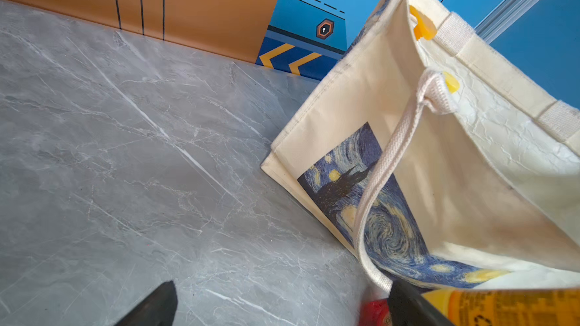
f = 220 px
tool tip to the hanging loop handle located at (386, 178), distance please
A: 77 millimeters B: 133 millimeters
B
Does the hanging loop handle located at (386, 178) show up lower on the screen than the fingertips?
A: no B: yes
A
